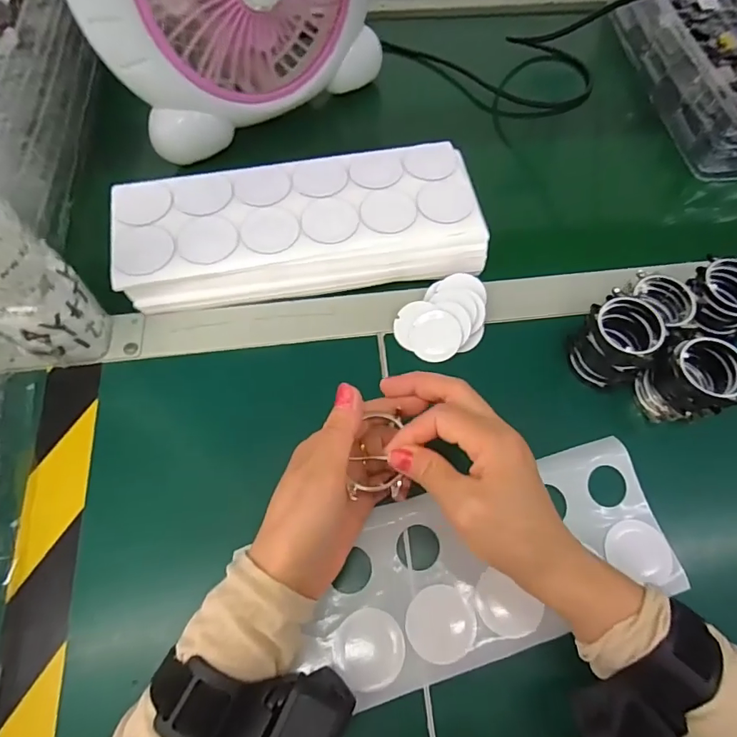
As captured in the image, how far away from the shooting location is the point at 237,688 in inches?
9.28

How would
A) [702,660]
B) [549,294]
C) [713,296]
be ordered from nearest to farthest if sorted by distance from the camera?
1. [702,660]
2. [713,296]
3. [549,294]

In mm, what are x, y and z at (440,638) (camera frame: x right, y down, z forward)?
(46, 167, 289)

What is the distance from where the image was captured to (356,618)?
0.974 ft

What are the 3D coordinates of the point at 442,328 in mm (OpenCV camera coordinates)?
(60, -31, 372)

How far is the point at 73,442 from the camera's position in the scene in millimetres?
352

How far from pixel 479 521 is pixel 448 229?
0.234 meters

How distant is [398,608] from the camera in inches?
11.69

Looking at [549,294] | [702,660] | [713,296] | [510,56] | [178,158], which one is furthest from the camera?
[510,56]

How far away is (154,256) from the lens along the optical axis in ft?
1.200

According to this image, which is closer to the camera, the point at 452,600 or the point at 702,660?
the point at 702,660

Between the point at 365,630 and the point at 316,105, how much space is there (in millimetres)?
514

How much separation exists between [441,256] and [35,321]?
28.2 cm

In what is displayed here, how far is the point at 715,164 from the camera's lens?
1.445ft

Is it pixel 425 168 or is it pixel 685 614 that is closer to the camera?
pixel 685 614

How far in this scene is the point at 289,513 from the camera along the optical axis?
249mm

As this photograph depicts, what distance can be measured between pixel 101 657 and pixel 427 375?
1.070ft

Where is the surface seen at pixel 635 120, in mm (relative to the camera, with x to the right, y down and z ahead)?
(327, -302, 562)

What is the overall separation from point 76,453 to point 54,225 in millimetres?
207

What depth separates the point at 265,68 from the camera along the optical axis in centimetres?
44.2

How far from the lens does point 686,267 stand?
0.355m

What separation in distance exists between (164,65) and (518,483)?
417mm
